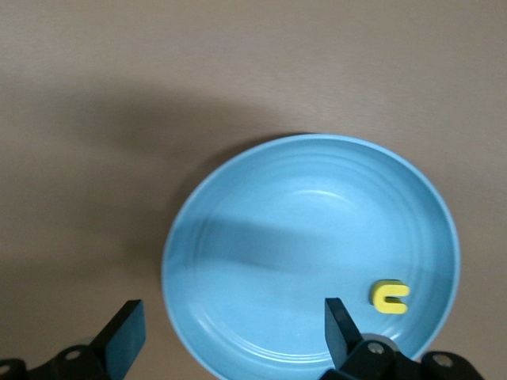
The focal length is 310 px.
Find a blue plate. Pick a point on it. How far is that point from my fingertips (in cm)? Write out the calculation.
Where the fingertips would meet: at (235, 302), depth ≈ 16.4 cm
Blue plate: at (309, 218), depth ≈ 21.3 cm
Ahead = object depth − fingertip depth = 21.3 − 16.4 = 4.9 cm
Right of the fingertips ≈ 4.8 cm
Down from the fingertips ≈ -4.1 cm
Straight-line distance = √(ahead² + right² + down²) = √(4.9² + 4.8² + (-4.1)²) = 8.0 cm
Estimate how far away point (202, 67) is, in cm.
19.4
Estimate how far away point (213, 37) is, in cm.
19.0
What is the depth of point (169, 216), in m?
0.22
